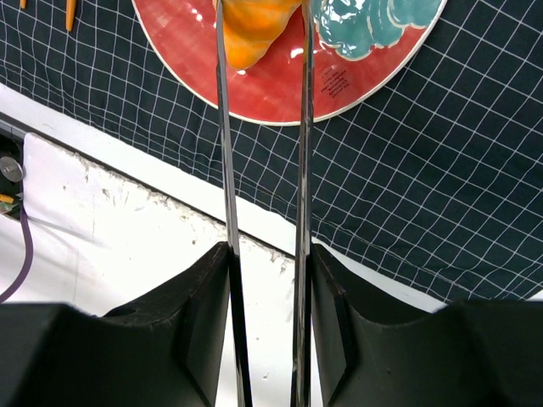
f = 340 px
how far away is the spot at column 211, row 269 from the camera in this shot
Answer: 107 millimetres
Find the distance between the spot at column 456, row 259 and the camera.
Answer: 282 millimetres
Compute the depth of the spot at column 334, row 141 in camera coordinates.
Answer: 266 millimetres
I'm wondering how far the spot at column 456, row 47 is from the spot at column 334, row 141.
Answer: 102 millimetres
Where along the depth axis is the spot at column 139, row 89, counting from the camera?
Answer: 295 millimetres
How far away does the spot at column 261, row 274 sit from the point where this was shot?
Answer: 342 millimetres
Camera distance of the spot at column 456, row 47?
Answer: 218 millimetres
